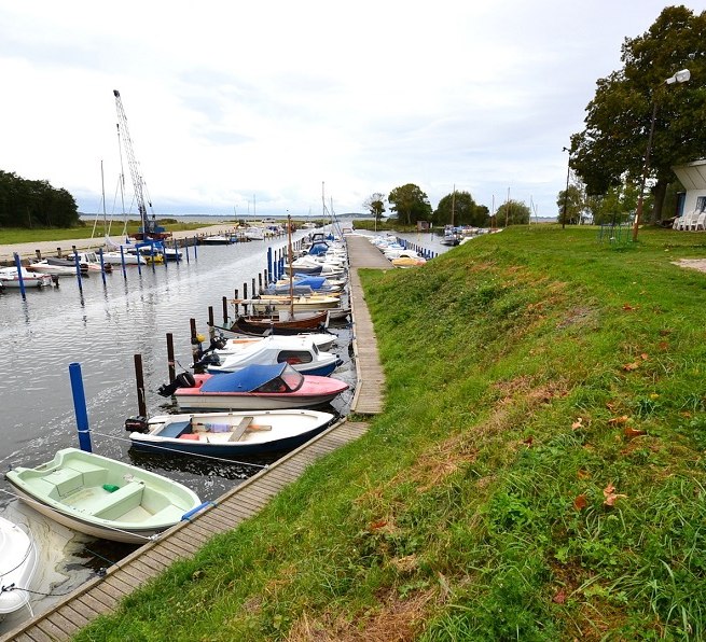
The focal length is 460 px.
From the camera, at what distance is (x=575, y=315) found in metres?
11.0

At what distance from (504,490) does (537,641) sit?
179cm

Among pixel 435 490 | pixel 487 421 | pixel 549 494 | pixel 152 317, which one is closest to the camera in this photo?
pixel 549 494

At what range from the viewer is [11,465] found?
13.1 m

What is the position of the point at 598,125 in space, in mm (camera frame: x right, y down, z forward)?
(18460, -14695, 34781)

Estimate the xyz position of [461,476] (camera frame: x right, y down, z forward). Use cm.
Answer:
(144, 207, 614)

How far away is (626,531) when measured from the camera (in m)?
4.42

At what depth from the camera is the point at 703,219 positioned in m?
27.8

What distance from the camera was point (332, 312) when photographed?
27969 mm

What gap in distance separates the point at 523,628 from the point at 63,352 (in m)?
25.9

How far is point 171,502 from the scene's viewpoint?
9953 mm

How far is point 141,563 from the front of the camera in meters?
7.58

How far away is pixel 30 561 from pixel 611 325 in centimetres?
1178

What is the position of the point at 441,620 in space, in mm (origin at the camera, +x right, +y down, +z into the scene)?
(781, 2654, 4094)

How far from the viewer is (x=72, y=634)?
627cm

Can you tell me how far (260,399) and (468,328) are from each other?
278 inches

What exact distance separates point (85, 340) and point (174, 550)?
72.0ft

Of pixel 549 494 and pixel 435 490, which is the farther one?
pixel 435 490

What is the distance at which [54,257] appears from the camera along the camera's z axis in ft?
177

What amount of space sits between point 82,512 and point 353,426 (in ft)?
20.5

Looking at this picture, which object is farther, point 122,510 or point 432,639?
point 122,510

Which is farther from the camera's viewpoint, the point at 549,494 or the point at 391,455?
the point at 391,455

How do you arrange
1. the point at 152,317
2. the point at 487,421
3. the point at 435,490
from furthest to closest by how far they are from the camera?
the point at 152,317 > the point at 487,421 > the point at 435,490
